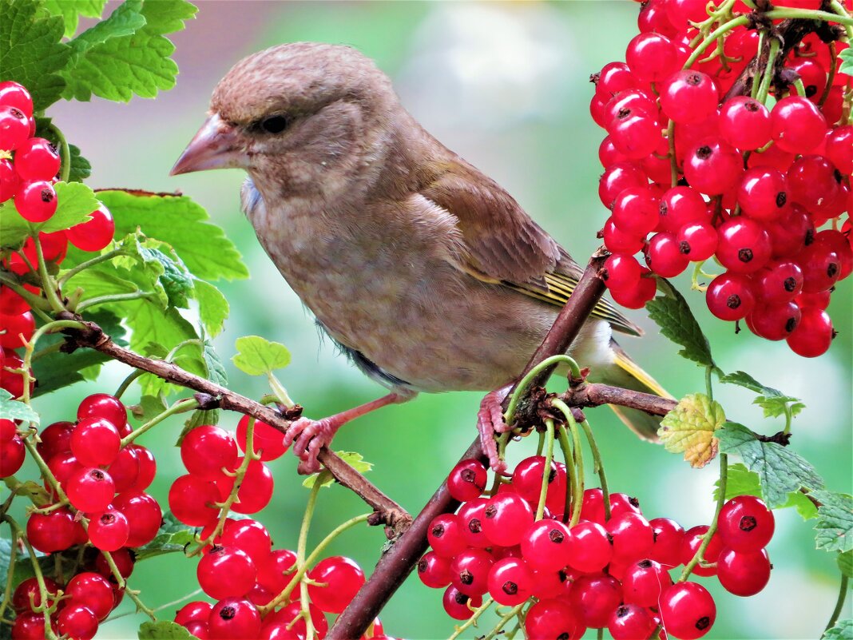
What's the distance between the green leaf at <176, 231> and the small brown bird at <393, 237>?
~0.079 m

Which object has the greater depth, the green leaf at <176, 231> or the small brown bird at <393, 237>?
the small brown bird

